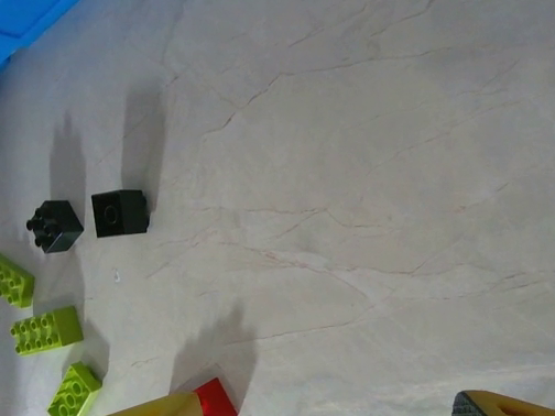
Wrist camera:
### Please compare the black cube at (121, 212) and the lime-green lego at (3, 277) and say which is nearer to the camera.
black cube

